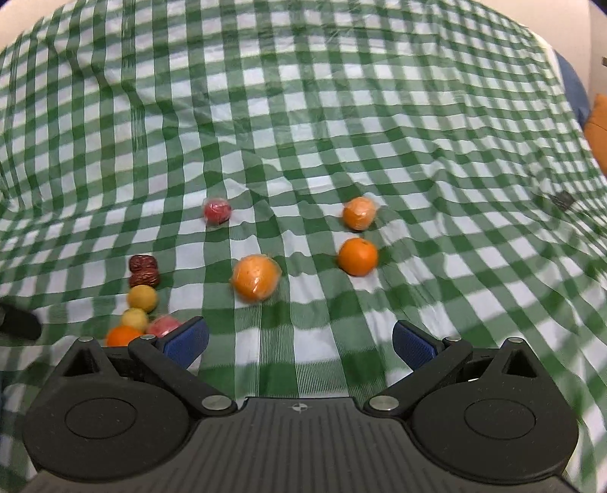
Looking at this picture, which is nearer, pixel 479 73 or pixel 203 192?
pixel 203 192

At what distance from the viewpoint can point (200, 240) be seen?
296 millimetres

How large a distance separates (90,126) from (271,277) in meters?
0.440

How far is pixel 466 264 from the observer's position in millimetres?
264

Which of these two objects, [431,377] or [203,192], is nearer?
[431,377]

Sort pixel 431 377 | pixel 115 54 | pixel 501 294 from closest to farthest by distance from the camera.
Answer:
pixel 431 377 < pixel 501 294 < pixel 115 54

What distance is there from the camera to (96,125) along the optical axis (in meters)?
0.362

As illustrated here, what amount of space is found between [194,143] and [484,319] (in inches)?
17.45

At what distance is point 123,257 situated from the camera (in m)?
0.277

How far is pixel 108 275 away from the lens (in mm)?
256

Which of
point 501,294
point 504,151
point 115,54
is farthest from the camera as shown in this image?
point 504,151

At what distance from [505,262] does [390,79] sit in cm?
38.8

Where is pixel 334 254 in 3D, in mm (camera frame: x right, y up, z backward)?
(32, -1, -280)

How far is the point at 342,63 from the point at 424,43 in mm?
205

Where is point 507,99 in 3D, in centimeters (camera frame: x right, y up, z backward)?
(47.7, 35.7, -45.5)

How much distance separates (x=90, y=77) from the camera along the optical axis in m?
0.328

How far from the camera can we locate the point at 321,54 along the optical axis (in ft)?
1.363

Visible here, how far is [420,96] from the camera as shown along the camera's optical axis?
0.448 m

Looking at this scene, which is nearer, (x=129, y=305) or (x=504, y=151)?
(x=129, y=305)

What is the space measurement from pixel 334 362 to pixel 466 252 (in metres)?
0.199

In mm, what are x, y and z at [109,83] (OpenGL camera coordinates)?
(-336, 296, -344)

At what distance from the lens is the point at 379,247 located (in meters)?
0.285

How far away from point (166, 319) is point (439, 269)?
0.249 m
